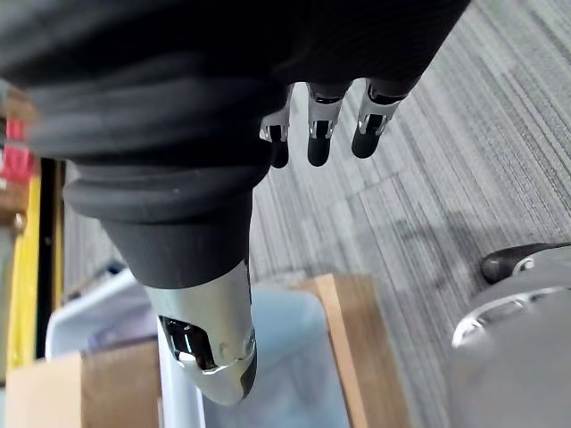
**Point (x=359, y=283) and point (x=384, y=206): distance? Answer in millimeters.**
180 mm

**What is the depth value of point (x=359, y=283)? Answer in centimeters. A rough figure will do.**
60 cm

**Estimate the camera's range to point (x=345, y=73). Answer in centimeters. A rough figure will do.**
7 cm

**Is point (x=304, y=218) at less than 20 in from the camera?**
Nope

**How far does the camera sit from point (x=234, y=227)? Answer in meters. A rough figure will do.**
0.08 m

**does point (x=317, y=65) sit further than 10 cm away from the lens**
Nope

